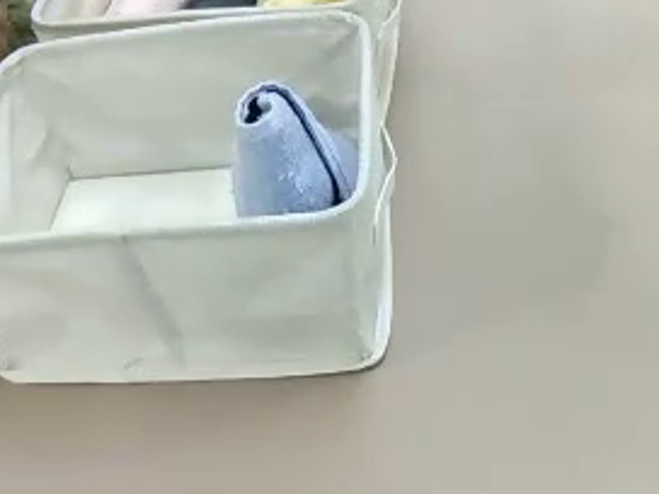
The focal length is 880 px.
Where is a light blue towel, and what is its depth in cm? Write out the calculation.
Pixel: (296, 165)
Opposite edges: (295, 95), (295, 211)
Apparent span = 211 - 95 = 116 px
Physical span ≈ 6.6 cm
Distance = focal length * physical span / apparent span = 880 * 6.6 / 116 = 50.1 cm
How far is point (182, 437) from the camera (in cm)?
56.0
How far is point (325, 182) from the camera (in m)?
0.516
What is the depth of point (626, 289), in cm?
60.1
